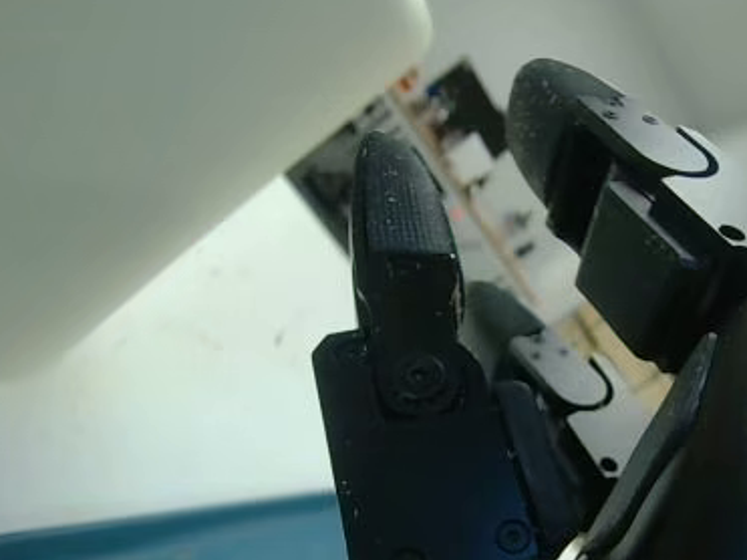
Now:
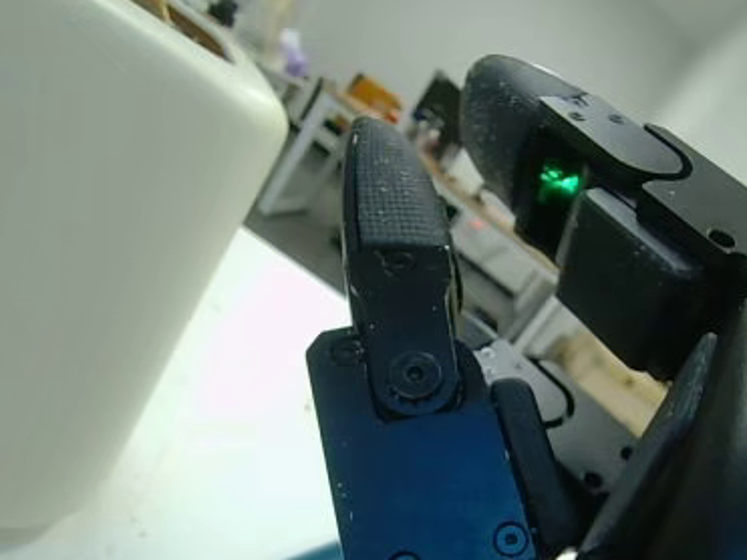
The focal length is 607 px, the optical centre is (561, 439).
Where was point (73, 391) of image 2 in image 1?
[73, 245]
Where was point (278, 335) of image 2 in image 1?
[266, 255]
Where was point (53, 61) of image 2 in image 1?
out of view
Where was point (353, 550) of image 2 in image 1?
on the gripper
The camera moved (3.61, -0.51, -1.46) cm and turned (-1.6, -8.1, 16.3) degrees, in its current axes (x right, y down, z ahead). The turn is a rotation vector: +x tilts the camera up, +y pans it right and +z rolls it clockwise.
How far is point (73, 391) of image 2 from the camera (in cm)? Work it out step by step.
Match in image 1: (73, 245)
Lens distortion: small
Corrected for the turn = (73, 245) rotated by (1.6, 8.1, -16.3) degrees = (165, 367)
Disparity in x = 165 - 73 = 92 px
Pixels from centre = 165 - 561 = -396 px
Depth = (focal length × move right - pixels from centre × move ahead) / disparity = (607 × 3.61 - (-396) × (-1.46)) / 92 = (2191.27 - 578.16) / 92 = 1613.11 / 92 = 17.5 cm
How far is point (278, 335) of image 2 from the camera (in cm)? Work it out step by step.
Match in image 1: (266, 255)
Lens distortion: small
Corrected for the turn = (266, 255) rotated by (1.6, 8.1, -16.3) degrees = (324, 322)
Disparity in x = 324 - 278 = 46 px
Pixels from centre = 324 - 561 = -237 px
Depth = (focal length × move right - pixels from centre × move ahead) / disparity = (607 × 3.61 - (-237) × (-1.46)) / 46 = (2191.27 - 346.02) / 46 = 1845.25 / 46 = 40.1 cm
